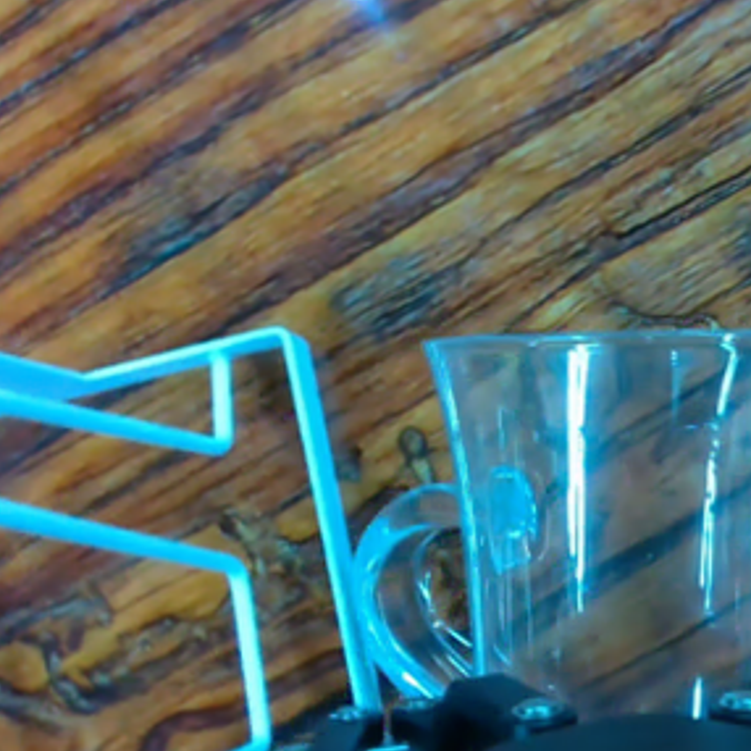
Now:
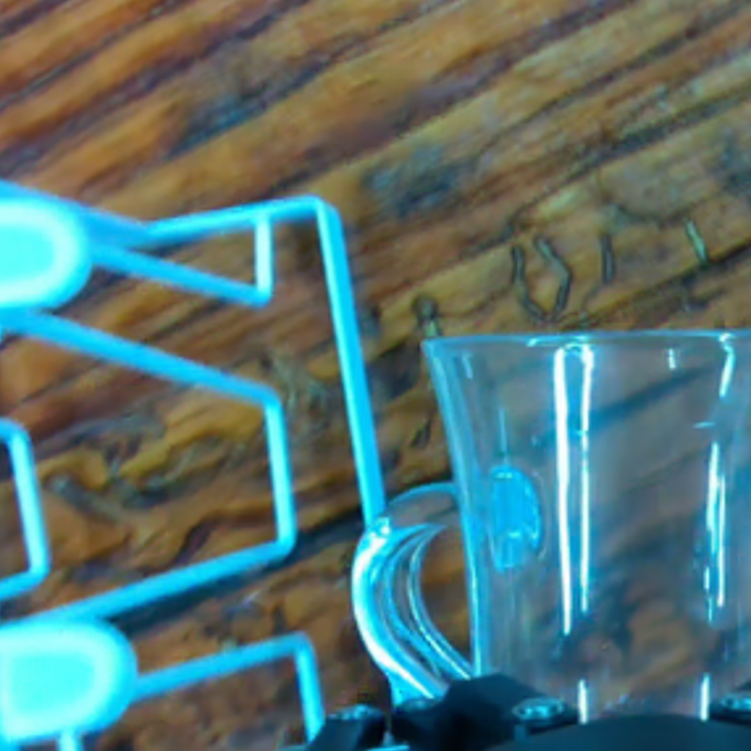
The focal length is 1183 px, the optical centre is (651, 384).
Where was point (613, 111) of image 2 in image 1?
[613, 202]
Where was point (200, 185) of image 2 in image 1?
[146, 323]
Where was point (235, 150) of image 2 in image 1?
[183, 280]
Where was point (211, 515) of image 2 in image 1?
[170, 716]
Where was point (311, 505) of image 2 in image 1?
[288, 693]
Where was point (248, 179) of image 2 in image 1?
[201, 313]
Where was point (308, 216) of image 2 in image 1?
[272, 348]
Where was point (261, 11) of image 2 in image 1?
[207, 122]
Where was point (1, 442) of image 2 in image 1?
out of view
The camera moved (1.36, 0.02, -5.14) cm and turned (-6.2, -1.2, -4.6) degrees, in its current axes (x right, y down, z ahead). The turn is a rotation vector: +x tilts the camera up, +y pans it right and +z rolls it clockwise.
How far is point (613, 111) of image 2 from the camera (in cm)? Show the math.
In image 1: (613, 202)
Lens distortion: small
Without the rotation = (613, 202) rotated by (6.2, 1.2, 4.6) degrees = (657, 67)
Disparity in x = 657 − 613 = 44 px
Pixels from centre = 657 − 651 = 6 px
Depth = (focal length × move right − pixels from centre × move ahead) ÷ disparity = (1183 × 1.36 − 6 × (-5.14)) ÷ 44 = (1608.88 − (-30.84)) ÷ 44 = 1639.72 ÷ 44 = 37.3 cm
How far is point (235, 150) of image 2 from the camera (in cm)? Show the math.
In image 1: (183, 280)
Lens distortion: small
Without the rotation = (183, 280) rotated by (6.2, 1.2, 4.6) degrees = (219, 114)
Disparity in y = 114 − 150 = -36 px
Pixels from centre = 114 − 384 = -270 px
Depth = (focal length × move down − pixels from centre × move ahead) ÷ disparity = (1183 × 0.02 − (-270) × (-5.14)) ÷ (-36) = (23.66 − 1387.8) ÷ (-36) = -1364.14 ÷ (-36) = 37.9 cm
